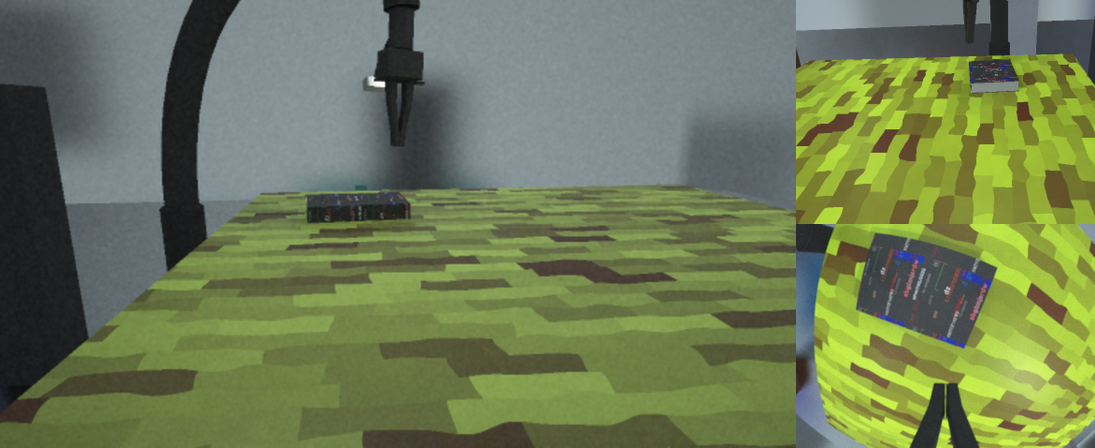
camera to the book near (924, 287) distance pls
[millimetres] Number only.
Answer:
219
how far away is the surface at (1062, 226) from the camera in this shot
[millimetres] Number only.
Answer:
177
What is the depth value of the surface at (883, 327)? [millimetres] Number only.
Answer:
283
What's the distance to the surface at (1027, 441) from the camera position? [millimetres] Number only.
Answer:
413
Camera-to-surface at (997, 392) range? [millimetres] Number only.
Answer:
322
